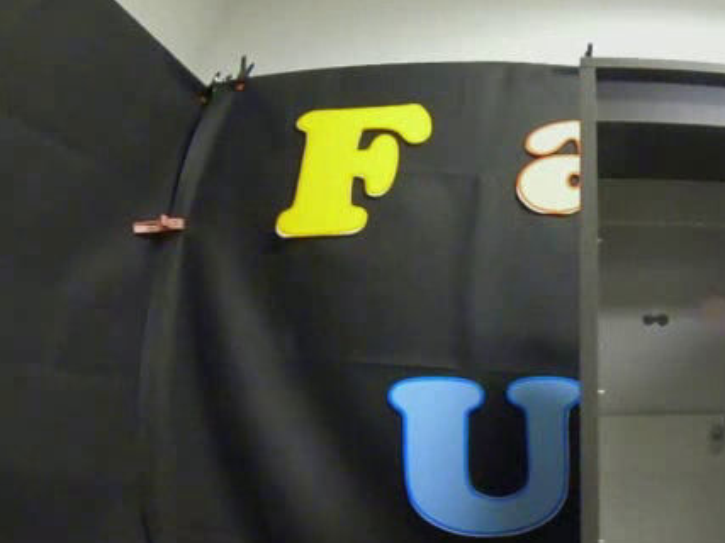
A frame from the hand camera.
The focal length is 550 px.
Looking through the camera, point <511, 294> is about 34.1 inches away.
The range from the camera to point <666, 521> is 21.9 inches.
Measured from the camera, point <661, 537> is 21.7 inches away.
The range offset of point <491, 21> beyond point <432, 430> is 12.0 inches.
The camera is separated from point <550, 29> by 42.4 inches.
Looking through the camera, point <267, 124> is about 43.8 inches away.
